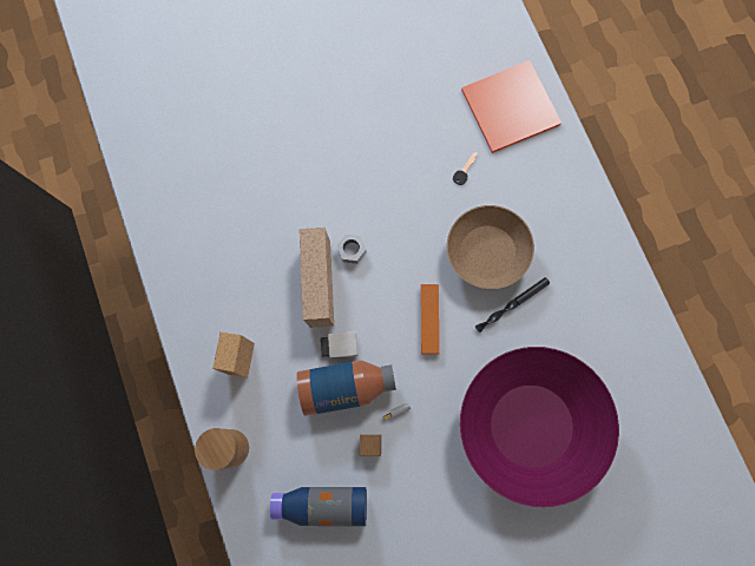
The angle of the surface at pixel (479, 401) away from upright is 39 degrees.
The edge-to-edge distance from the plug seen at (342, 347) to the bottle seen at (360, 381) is 12 mm.
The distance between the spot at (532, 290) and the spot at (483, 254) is 75 mm.
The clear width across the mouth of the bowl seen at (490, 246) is 101 mm.
